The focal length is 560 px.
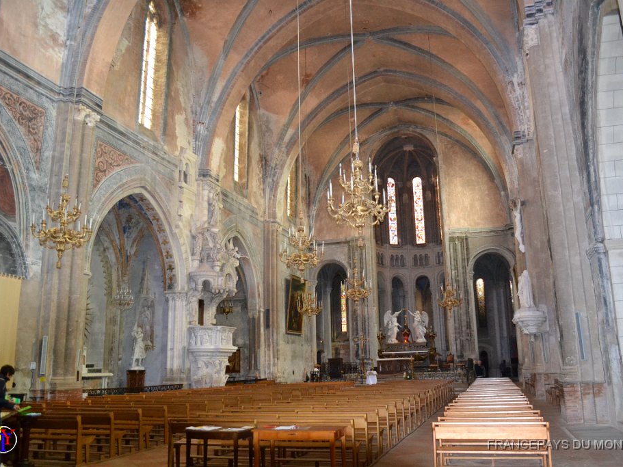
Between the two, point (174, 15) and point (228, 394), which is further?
point (174, 15)

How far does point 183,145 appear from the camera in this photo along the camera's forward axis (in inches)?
704

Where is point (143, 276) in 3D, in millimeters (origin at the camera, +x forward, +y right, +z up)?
(17723, -5246, -1351)

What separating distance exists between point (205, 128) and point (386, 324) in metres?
15.9

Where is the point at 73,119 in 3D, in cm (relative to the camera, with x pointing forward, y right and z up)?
(1291, -541, 260)

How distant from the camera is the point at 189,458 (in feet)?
18.5

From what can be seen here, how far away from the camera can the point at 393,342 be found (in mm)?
28368

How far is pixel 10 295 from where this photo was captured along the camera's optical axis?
1110 centimetres

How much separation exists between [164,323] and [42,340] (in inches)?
219

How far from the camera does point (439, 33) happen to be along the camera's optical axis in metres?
20.8

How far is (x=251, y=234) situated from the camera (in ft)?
73.0

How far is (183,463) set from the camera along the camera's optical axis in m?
6.38

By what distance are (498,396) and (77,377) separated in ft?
29.1

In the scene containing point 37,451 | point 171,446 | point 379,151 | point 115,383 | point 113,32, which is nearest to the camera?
point 171,446

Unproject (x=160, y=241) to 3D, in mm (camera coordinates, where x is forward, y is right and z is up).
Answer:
(16749, -4475, -223)

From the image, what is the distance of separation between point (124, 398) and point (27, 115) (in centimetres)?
636

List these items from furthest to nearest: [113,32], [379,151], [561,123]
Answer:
[379,151], [113,32], [561,123]

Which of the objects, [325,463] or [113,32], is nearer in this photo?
[325,463]

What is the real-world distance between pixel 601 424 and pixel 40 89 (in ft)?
41.8

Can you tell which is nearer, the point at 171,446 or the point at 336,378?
the point at 171,446

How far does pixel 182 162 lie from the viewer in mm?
17612

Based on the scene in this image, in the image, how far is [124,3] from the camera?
46.4 feet

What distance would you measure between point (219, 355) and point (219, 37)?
10197 millimetres
